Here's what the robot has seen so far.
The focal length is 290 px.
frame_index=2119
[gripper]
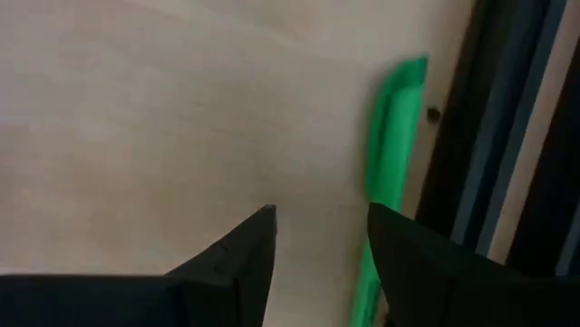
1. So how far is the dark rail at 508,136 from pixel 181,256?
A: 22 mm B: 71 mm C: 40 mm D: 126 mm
D
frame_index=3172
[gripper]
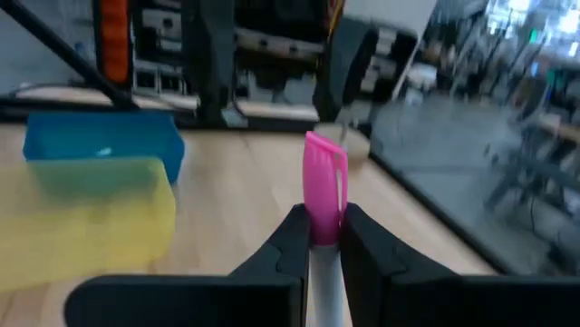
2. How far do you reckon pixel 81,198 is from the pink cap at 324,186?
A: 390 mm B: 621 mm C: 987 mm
A
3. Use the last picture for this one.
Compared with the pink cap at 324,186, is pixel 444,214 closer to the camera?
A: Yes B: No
B
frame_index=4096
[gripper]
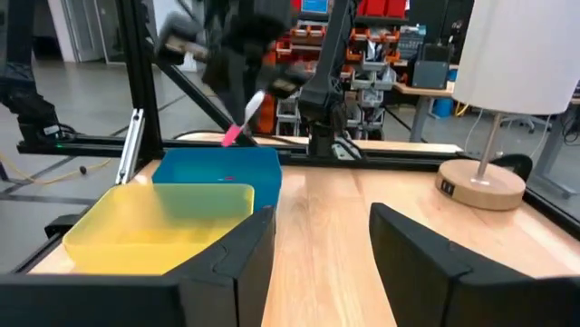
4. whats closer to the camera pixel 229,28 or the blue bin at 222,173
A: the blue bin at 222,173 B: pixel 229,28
B
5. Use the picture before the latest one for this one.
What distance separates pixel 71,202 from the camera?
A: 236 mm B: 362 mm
B
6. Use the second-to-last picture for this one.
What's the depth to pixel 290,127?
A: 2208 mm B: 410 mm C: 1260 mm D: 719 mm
D
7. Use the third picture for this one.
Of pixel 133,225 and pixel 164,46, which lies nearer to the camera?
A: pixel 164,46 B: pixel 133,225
A
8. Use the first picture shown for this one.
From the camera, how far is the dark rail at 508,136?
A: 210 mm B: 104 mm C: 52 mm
B
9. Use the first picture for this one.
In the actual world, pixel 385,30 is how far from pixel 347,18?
15 mm
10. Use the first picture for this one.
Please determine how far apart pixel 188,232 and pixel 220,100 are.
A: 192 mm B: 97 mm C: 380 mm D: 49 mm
D
